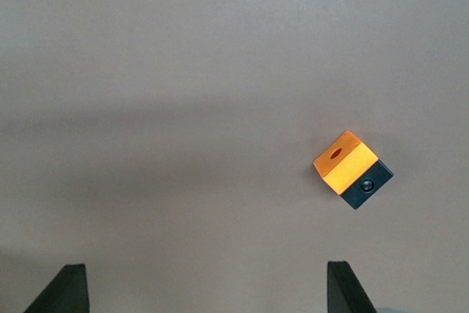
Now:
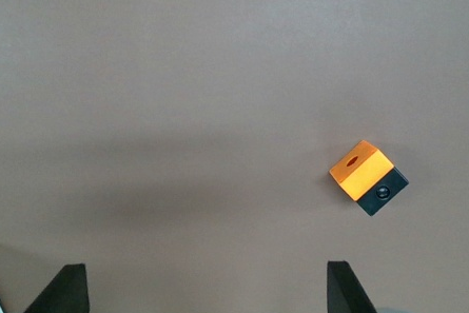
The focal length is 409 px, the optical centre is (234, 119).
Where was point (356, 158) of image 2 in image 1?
[340, 150]
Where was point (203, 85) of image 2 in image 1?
[181, 79]
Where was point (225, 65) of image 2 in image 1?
[202, 57]
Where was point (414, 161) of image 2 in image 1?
[399, 153]
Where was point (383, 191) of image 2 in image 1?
[367, 184]
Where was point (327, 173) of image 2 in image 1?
[310, 165]
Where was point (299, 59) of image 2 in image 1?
[280, 49]
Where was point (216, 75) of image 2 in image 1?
[194, 68]
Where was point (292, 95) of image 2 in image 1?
[273, 86]
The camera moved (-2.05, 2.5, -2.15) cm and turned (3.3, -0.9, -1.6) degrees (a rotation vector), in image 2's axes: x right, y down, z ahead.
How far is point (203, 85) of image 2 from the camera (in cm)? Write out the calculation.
In image 1: (181, 79)
Lens distortion: small
With the camera's turn undone = (181, 79) rotated by (-3.3, 0.9, 1.6) degrees = (189, 101)
Parallax in y = 101 - 85 = 16 px
Pixels from centre = 101 - 119 = -18 px
Depth = (focal length * move down - pixels from centre * move ahead) / parallax = (409 * 2.5 - (-18) * (-2.15)) / 16 = (1022.5 - 38.7) / 16 = 983.8 / 16 = 61.5 cm
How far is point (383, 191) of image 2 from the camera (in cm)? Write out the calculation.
In image 1: (367, 184)
Lens distortion: small
With the camera's turn undone = (367, 184) rotated by (-3.3, 0.9, 1.6) degrees = (373, 213)
Parallax in y = 213 - 191 = 22 px
Pixels from centre = 213 - 119 = 94 px
Depth = (focal length * move down - pixels from centre * move ahead) / parallax = (409 * 2.5 - 94 * (-2.15)) / 22 = (1022.5 - (-202.1)) / 22 = 1224.6 / 22 = 55.7 cm
